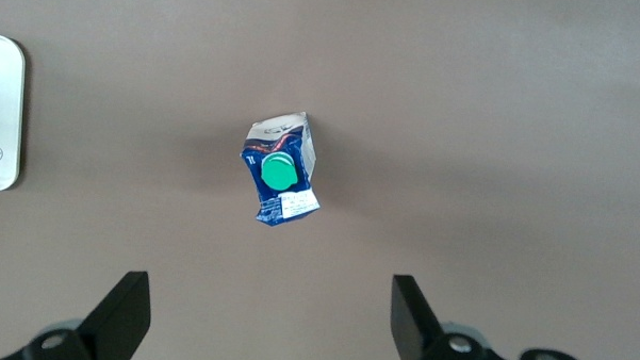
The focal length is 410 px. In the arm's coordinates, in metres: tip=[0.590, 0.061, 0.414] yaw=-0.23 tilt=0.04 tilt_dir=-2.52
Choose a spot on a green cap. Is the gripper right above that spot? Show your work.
Green cap: pixel (279, 173)
Going straight down, the gripper lands at: (294, 164)
Error right in the image ≈ -0.015 m
Error up in the image ≈ -0.008 m
Image right, in the arm's axes = (cos(yaw), sin(yaw)) = (cos(-0.23), sin(-0.23)) = (0.974, -0.228)
Image up, in the arm's axes = (-sin(yaw), cos(yaw)) = (0.228, 0.974)
Move = error right · image right + error up · image up = -0.015 · (0.974, -0.228) + (-0.008) · (0.228, 0.974) = (-0.016, -0.004) m
Goal = tip + move = (0.590, 0.061) + (-0.016, -0.004) = (0.574, 0.057) m
Length of the move = √((-0.016)² + (-0.004)²) = 0.016 m
Lined up (within 0.02 m)? 0.016 < 0.02, so yes
